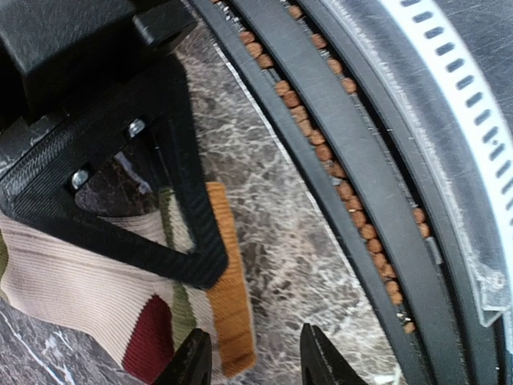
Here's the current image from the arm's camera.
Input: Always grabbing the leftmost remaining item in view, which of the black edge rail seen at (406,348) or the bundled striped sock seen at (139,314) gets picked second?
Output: the black edge rail
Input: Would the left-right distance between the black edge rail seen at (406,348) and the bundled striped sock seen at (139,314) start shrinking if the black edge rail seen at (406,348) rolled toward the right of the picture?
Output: no
